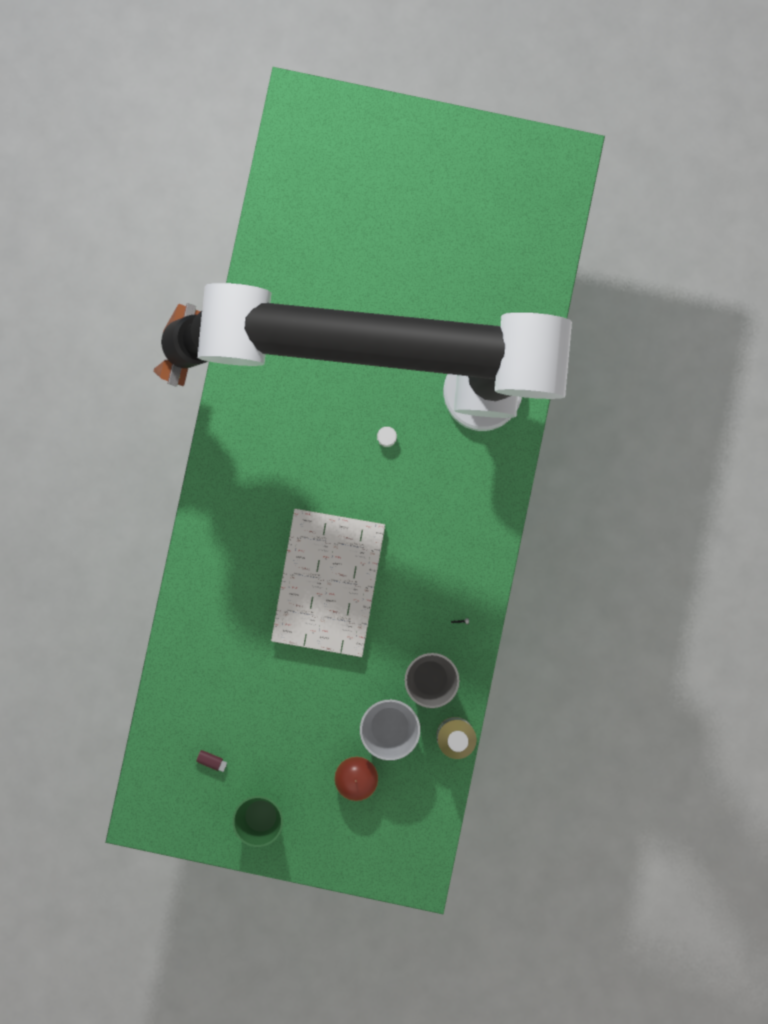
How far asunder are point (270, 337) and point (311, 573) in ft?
1.65

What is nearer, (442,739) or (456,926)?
(442,739)

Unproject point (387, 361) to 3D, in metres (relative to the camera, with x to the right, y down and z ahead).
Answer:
(0.005, -0.203, 2.719)

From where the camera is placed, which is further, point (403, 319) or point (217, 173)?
point (217, 173)

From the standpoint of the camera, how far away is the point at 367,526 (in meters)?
3.14

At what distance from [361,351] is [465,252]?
0.53 metres

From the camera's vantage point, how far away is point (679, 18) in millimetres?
3866

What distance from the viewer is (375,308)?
10.438 ft

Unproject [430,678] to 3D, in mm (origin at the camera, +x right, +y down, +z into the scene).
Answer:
(73, 261, 3151)

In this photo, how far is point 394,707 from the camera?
3.14m

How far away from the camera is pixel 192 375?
3.83 metres

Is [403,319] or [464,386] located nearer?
[403,319]

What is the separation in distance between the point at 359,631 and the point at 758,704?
1.02m

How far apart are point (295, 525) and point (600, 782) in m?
0.99

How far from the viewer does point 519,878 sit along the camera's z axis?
3.79m

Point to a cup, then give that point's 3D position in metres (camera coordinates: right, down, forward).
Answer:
[432, 680], at (0.076, 0.264, 3.151)

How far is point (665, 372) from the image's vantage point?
12.584 ft

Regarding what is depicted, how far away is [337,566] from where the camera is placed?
313.5 centimetres
